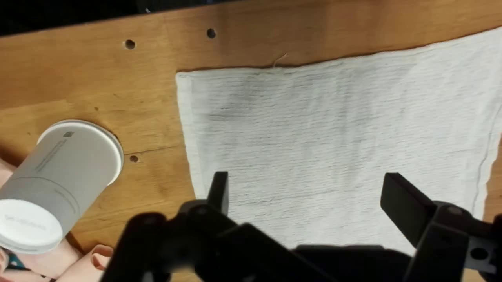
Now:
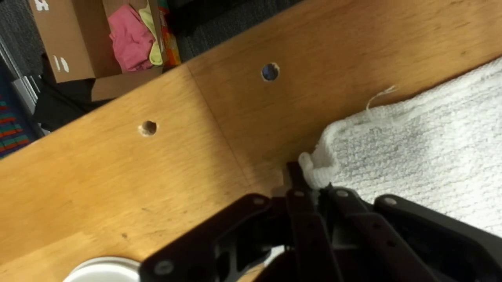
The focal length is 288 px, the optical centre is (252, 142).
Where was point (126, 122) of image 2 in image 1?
[114, 36]
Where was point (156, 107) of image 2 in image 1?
[137, 33]
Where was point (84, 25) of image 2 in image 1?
out of view
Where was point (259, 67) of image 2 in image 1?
[205, 29]
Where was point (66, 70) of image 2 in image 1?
out of view
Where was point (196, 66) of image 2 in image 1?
[168, 16]
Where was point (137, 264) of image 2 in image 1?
[102, 128]
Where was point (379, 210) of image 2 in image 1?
on the gripper
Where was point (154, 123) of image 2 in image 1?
[134, 43]
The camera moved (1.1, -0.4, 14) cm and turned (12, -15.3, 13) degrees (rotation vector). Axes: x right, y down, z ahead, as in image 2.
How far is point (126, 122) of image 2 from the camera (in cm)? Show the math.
In image 1: (114, 36)
Lens distortion: small
Without the rotation = (114, 36) rotated by (-12, 15.3, -13) degrees = (192, 127)
Disparity in x = 192 - 126 = 66 px
Pixels from centre = 192 - 252 = -60 px
Depth = (focal length * move right - pixels from centre * move ahead) / disparity = (288 * 1.1 - (-60) * 14) / 66 = (316.8 - (-840)) / 66 = 1156.8 / 66 = 17.5 cm
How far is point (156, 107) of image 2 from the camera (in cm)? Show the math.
In image 1: (137, 33)
Lens distortion: small
Without the rotation = (137, 33) rotated by (-12, 15.3, -13) degrees = (210, 120)
Disparity in x = 210 - 156 = 54 px
Pixels from centre = 210 - 252 = -42 px
Depth = (focal length * move right - pixels from centre * move ahead) / disparity = (288 * 1.1 - (-42) * 14) / 54 = (316.8 - (-588)) / 54 = 904.8 / 54 = 16.8 cm
